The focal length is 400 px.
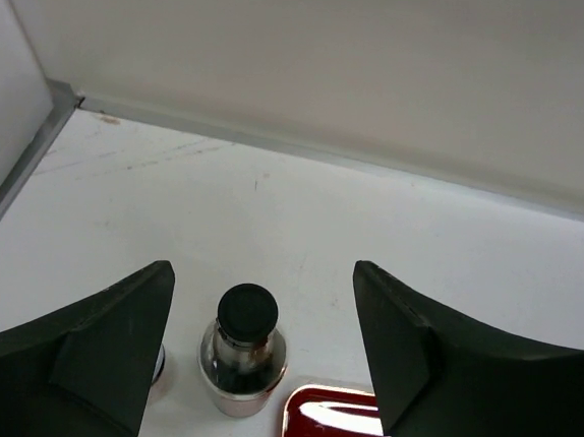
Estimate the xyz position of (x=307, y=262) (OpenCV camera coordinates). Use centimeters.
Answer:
(1.9, 5.5, 49.6)

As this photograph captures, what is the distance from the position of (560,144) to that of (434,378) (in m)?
0.56

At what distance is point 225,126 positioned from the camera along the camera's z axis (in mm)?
597

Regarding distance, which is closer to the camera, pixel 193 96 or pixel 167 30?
pixel 167 30

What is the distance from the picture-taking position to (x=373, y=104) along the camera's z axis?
20.86 inches

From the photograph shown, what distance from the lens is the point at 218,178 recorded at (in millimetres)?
544

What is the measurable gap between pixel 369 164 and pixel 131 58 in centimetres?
37.1

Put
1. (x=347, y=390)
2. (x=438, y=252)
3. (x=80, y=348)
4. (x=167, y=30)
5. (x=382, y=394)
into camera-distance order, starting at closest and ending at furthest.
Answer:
1. (x=80, y=348)
2. (x=382, y=394)
3. (x=347, y=390)
4. (x=167, y=30)
5. (x=438, y=252)

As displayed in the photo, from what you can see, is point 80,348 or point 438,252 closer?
point 80,348

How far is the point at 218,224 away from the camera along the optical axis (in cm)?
50.7

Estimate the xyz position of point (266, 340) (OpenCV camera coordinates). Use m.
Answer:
(-0.013, 0.063, 0.202)

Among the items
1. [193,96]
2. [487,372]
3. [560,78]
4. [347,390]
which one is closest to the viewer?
[487,372]

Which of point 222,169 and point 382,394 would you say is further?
point 222,169

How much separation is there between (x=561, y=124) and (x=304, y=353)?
0.41m

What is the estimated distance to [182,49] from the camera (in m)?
0.51

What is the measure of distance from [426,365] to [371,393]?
37.5cm

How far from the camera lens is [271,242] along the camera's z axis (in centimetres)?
50.4

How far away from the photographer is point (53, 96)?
0.61 metres

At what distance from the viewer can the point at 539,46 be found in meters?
0.42

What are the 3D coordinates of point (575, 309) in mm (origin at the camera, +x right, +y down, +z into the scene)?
(360, 116, 513)

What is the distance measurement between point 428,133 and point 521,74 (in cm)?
13.3

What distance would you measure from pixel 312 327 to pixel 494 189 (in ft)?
1.20

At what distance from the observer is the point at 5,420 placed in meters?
0.06
